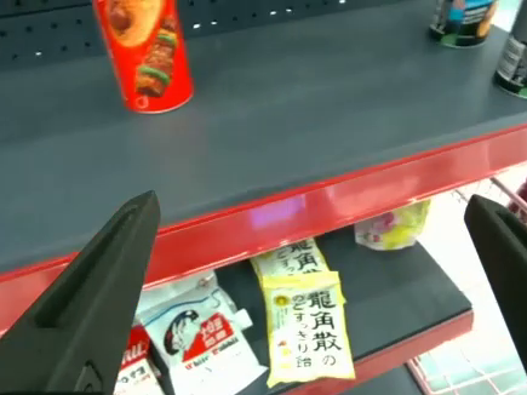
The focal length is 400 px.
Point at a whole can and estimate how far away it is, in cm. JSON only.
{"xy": [138, 22], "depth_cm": 30.1}
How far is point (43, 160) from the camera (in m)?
0.32
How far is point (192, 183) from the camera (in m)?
0.29
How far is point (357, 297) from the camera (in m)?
0.69
